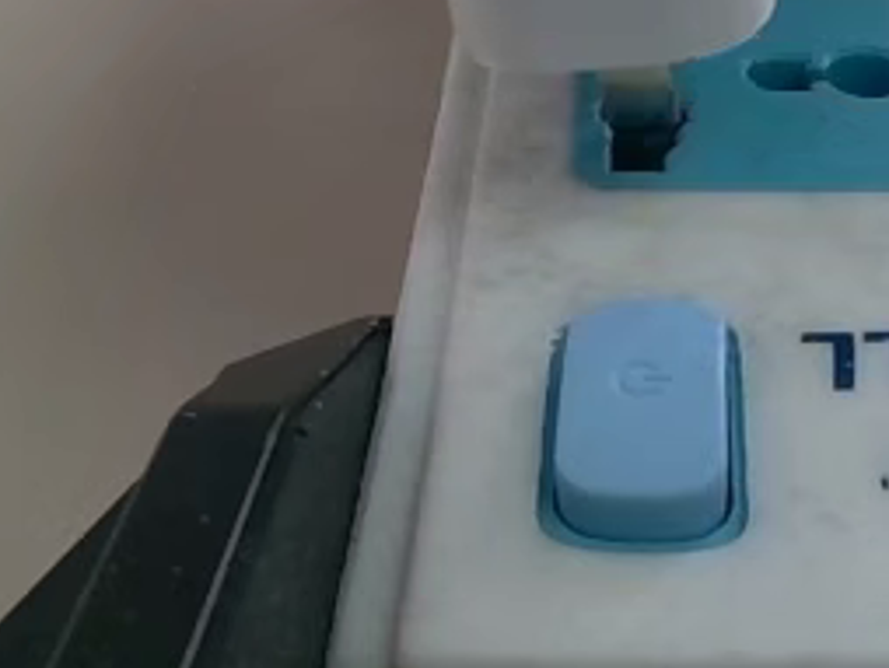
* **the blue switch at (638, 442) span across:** 0.5 in
